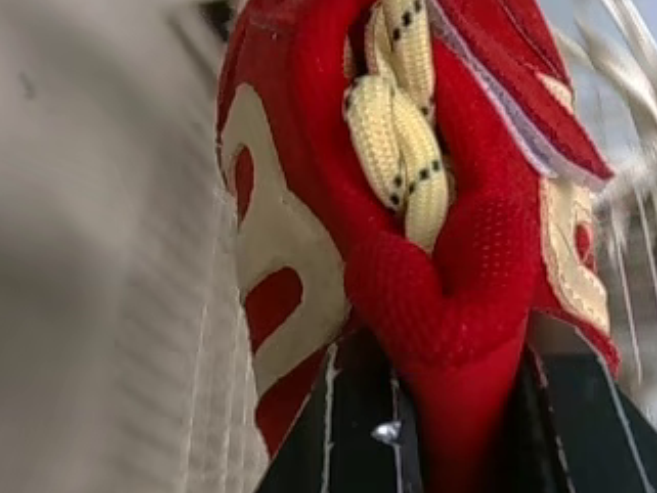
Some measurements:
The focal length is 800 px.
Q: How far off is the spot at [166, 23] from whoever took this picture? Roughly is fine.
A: 34cm
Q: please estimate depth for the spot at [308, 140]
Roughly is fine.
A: 10cm
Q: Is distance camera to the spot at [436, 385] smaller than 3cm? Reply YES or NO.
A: NO
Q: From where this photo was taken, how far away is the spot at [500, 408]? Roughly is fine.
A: 7cm
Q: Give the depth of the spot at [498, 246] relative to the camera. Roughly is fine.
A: 8cm
